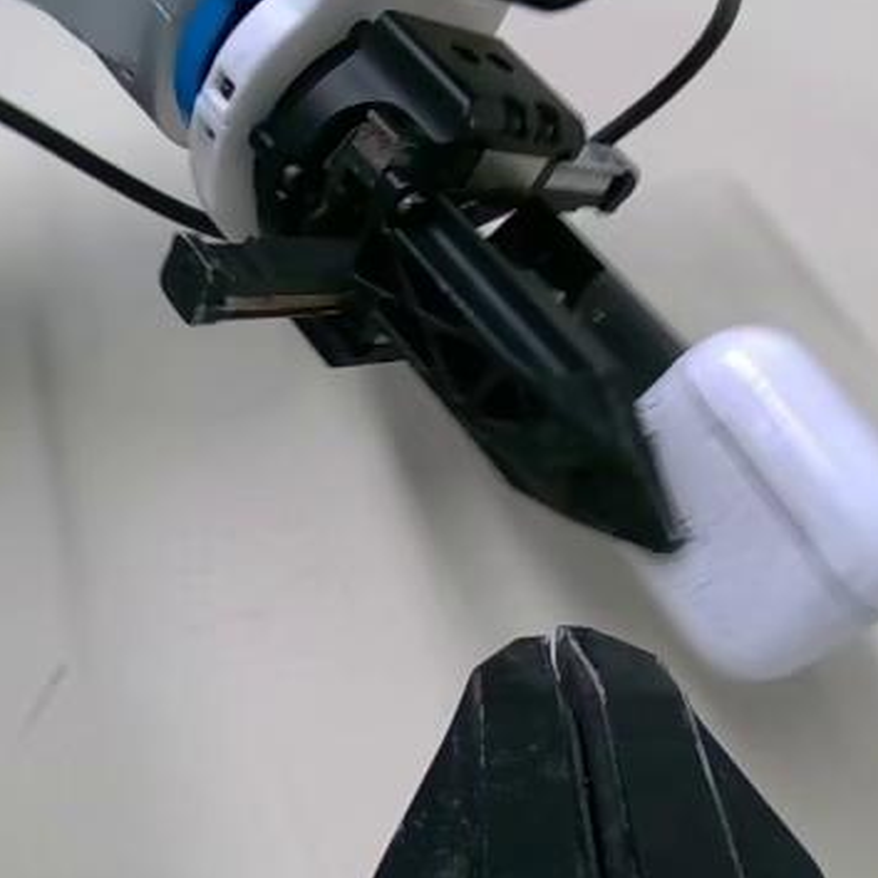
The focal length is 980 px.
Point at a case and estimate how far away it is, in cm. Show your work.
Pixel: (780, 499)
Edges: (662, 375), (857, 635)
Apparent span = sqrt((857 - 662)**2 + (635 - 375)**2) = 325 px
Actual span ~ 4.9 cm
Depth = focal length * actual span / apparent span = 980 * 4.9 / 325 = 14.8 cm
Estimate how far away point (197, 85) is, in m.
0.180
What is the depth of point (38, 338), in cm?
29.5
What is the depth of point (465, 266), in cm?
15.6
